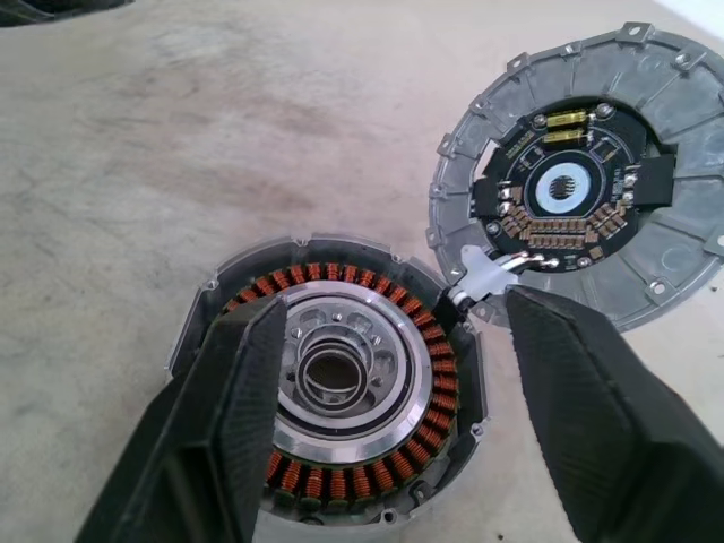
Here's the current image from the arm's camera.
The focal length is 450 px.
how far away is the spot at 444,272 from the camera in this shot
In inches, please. about 6.2 in
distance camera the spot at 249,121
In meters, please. about 0.243 m
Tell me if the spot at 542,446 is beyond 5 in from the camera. nope
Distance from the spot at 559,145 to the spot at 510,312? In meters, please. about 0.063 m
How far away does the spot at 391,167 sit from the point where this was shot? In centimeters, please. about 23.9 cm
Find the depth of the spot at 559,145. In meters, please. about 0.139 m
